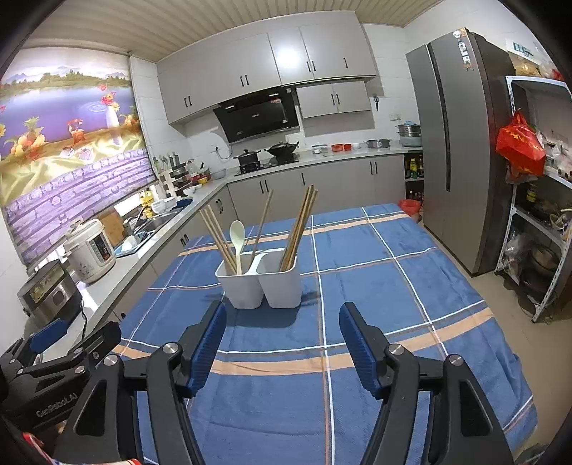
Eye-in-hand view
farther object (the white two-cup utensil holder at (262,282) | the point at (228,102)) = the point at (228,102)
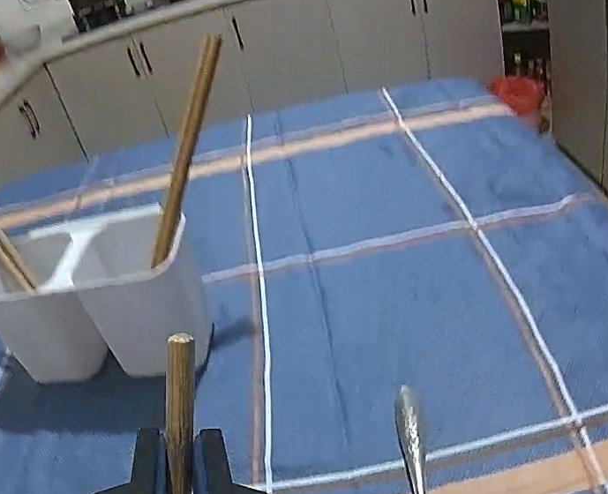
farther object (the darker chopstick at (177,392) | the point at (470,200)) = the point at (470,200)
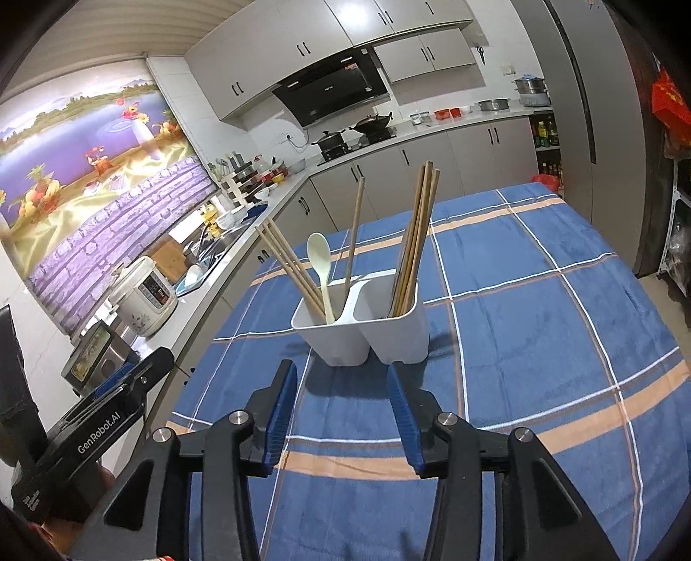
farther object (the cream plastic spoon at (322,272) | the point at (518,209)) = the point at (518,209)
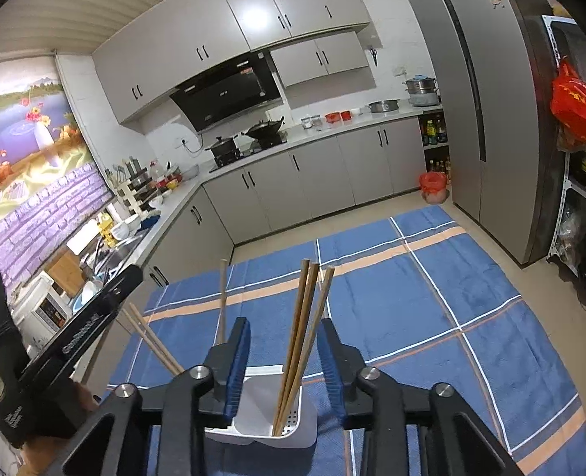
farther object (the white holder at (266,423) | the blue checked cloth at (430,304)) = the blue checked cloth
